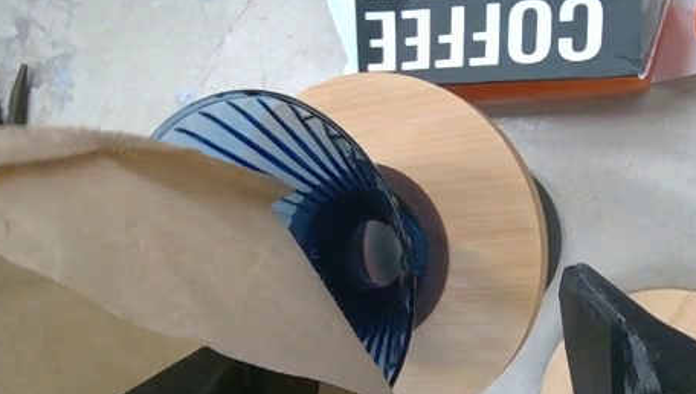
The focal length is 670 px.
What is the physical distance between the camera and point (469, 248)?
0.212 meters

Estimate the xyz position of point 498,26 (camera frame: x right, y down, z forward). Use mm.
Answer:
(68, -76, 300)

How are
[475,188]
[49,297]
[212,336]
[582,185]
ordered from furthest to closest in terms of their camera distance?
[582,185] → [475,188] → [49,297] → [212,336]

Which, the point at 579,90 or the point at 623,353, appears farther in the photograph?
the point at 579,90

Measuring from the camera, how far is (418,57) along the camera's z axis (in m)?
0.317

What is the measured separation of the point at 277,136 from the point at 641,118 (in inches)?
8.45

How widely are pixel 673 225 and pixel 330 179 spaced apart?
0.675ft

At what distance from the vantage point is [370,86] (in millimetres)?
231

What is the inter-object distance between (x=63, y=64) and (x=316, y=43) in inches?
8.51

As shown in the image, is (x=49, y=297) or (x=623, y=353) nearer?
(x=623, y=353)

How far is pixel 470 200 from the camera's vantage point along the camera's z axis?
0.696ft

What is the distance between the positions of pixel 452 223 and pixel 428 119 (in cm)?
3.5

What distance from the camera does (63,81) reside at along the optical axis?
545 millimetres

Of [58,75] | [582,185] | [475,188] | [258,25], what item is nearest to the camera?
[475,188]

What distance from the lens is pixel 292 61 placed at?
0.461 meters

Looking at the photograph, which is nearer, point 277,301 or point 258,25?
point 277,301

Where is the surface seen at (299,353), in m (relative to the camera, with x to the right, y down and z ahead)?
(-0.009, 0.028, 0.120)

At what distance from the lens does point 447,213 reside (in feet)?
0.707

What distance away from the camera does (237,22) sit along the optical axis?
0.484 m

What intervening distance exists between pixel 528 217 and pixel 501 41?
0.123 m

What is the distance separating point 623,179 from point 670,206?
0.092 feet

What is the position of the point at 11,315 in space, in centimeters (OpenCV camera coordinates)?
(-7.6, 2.7, 15.9)

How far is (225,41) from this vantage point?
19.20 inches
